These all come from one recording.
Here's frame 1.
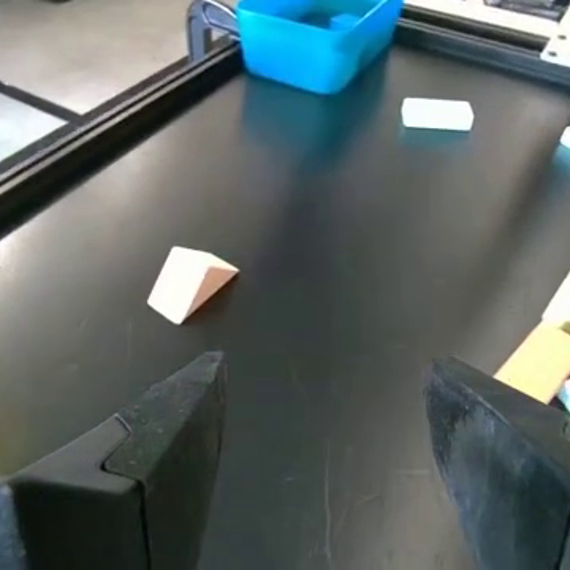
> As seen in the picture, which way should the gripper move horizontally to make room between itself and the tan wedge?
right
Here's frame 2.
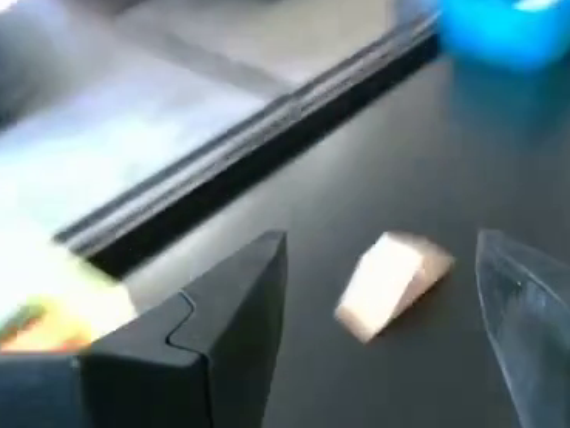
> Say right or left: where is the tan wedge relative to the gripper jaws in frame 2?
right
